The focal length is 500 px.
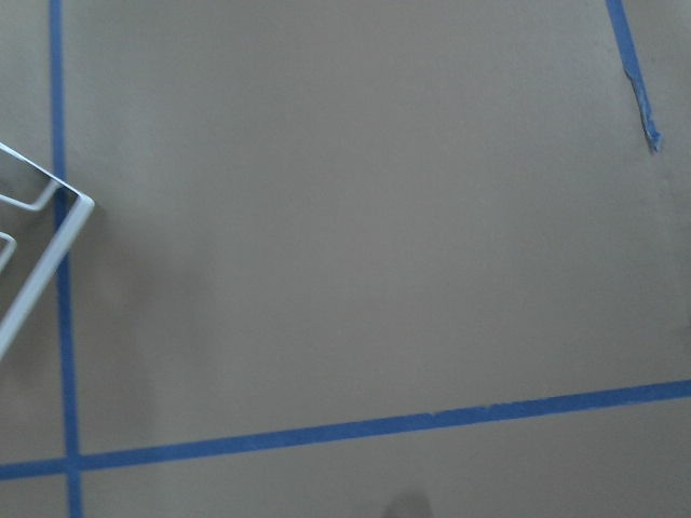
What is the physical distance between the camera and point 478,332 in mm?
315

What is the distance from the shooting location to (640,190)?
32.0 cm

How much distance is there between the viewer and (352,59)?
35.4 cm

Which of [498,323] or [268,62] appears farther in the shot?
[268,62]

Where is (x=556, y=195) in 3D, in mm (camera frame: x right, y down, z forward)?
(136, -43, 325)

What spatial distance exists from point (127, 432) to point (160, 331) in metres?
0.067

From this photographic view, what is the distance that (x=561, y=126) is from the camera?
33.2cm

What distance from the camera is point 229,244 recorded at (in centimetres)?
34.0

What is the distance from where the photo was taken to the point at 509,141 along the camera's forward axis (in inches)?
13.14

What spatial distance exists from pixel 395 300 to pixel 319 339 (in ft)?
0.182

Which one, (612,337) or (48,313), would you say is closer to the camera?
(612,337)

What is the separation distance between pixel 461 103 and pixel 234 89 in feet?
0.524

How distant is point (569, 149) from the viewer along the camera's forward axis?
0.329 m

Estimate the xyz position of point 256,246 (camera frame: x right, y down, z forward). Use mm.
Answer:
(-60, -10, 338)

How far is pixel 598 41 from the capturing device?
0.339m

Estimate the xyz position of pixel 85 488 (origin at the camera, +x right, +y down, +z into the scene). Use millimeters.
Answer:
(-168, 146, 322)

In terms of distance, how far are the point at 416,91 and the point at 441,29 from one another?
49mm

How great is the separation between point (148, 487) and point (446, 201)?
0.871 ft

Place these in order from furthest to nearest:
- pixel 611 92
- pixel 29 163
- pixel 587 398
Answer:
1. pixel 29 163
2. pixel 611 92
3. pixel 587 398

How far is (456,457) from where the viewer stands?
304 millimetres

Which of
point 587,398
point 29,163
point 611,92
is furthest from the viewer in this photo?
point 29,163

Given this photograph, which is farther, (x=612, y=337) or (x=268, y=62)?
(x=268, y=62)

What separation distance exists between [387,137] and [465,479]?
0.735 ft
